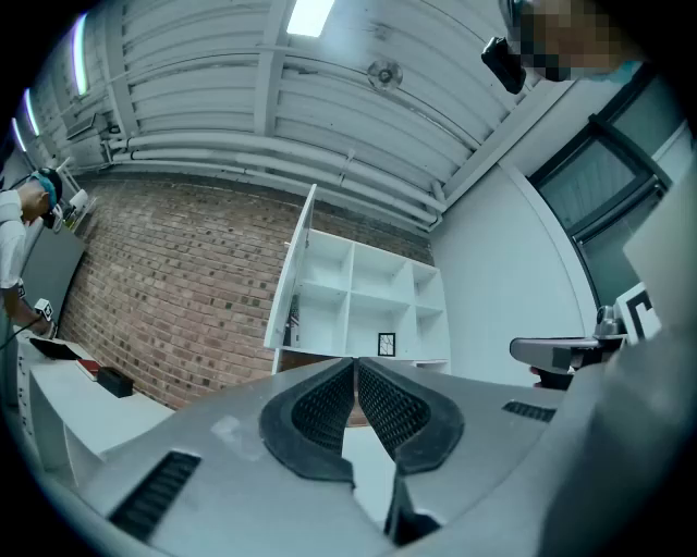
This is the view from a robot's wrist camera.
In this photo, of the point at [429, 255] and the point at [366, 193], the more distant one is the point at [429, 255].
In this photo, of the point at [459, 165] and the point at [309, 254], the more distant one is the point at [459, 165].
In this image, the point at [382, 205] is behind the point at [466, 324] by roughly 0.32 m.
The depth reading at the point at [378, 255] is 1.04 m.
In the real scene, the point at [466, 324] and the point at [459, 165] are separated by 1.50 m, point to point.
